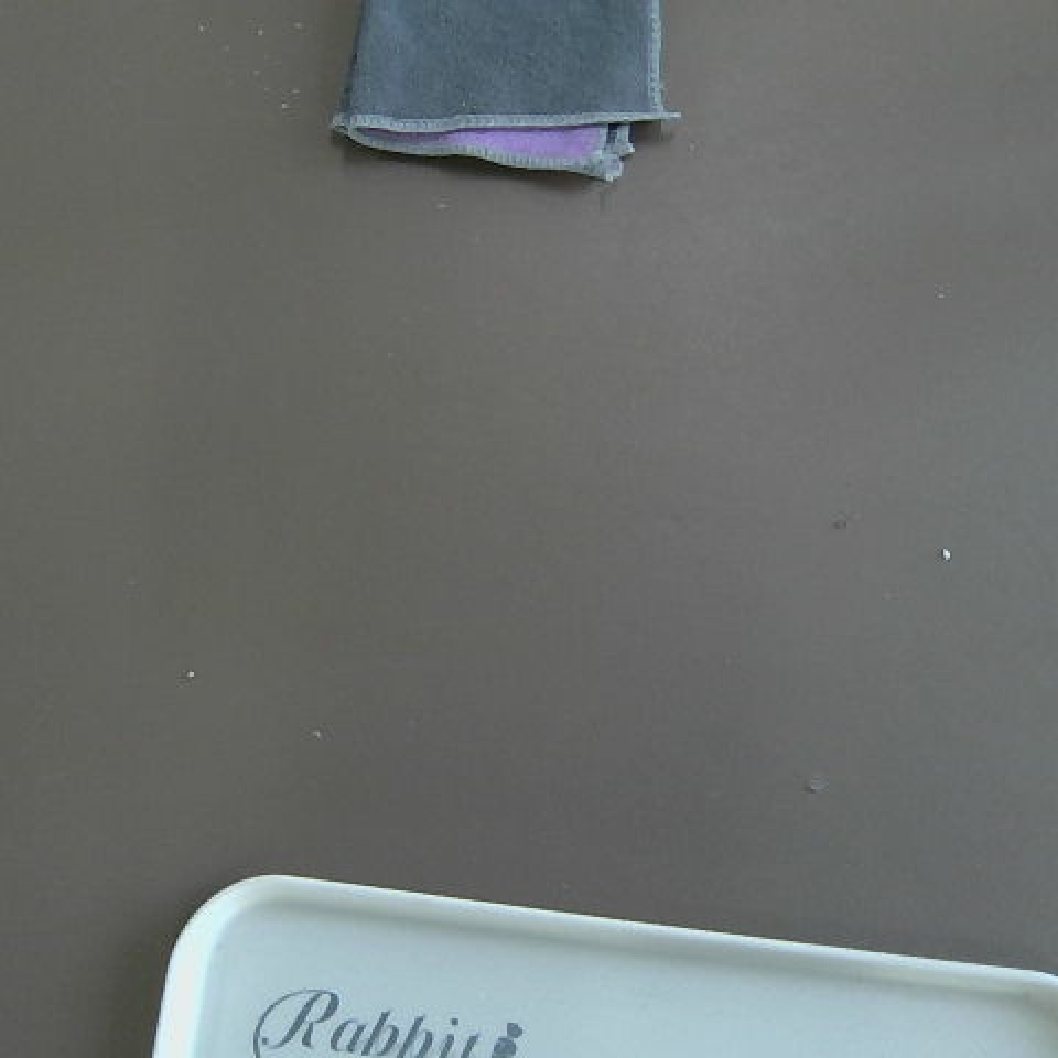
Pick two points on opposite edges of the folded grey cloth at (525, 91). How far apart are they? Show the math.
Real size ≈ 13.2 cm
Endpoints: (342, 91), (664, 91)
Size in the image = 664 − 342 = 322 px
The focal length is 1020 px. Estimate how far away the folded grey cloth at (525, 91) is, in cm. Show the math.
Depth = focal length × real size ÷ size in the image = 1020 × 13.2 ÷ 322 = 41.8 cm
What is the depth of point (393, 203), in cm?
41.9
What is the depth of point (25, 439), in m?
0.402
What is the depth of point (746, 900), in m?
0.340
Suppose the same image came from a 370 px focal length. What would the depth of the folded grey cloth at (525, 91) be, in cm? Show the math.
Depth = focal length × real size ÷ size in the image = 370 × 13.2 ÷ 322 = 15.2 cm
